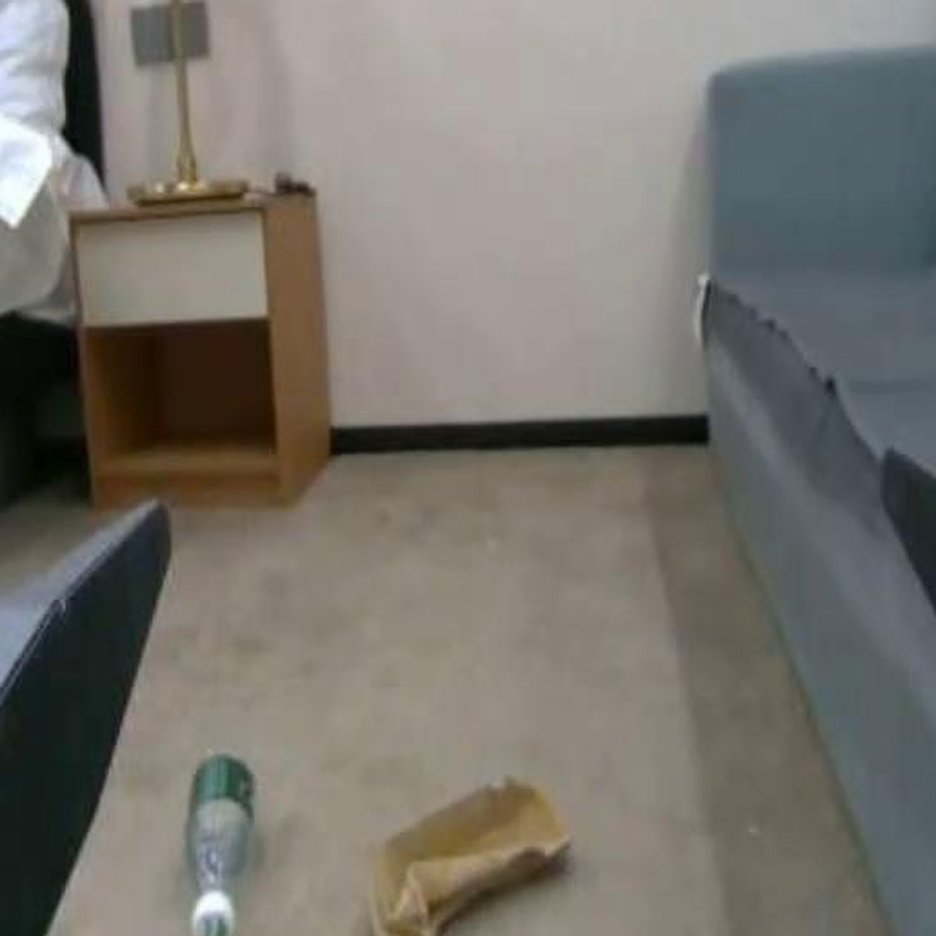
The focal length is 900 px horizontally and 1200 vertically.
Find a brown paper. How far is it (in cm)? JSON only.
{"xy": [491, 840], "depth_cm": 73.1}
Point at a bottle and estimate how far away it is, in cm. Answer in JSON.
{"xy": [219, 822], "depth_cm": 74.8}
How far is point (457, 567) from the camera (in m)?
1.372
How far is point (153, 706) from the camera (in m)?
1.053
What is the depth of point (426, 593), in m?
1.295
